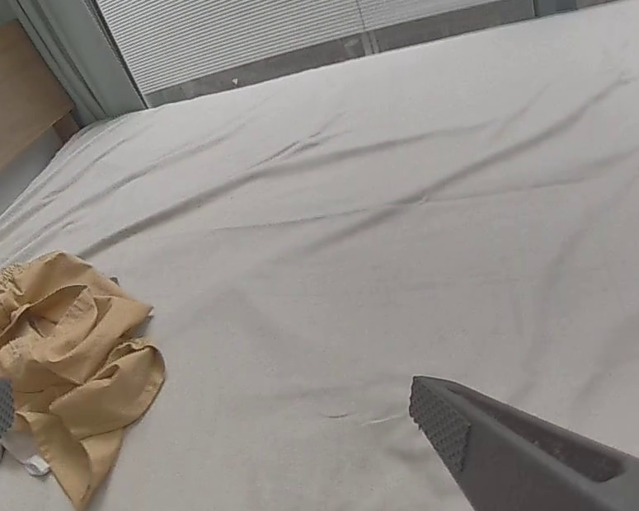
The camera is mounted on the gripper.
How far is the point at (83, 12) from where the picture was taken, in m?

About 1.07 meters from the camera.

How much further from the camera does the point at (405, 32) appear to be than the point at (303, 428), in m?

I'd say 0.77 meters.

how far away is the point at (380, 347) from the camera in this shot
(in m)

The point at (380, 347) sits about 0.46 meters away.

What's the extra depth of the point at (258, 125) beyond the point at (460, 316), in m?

Approximately 0.49 meters.

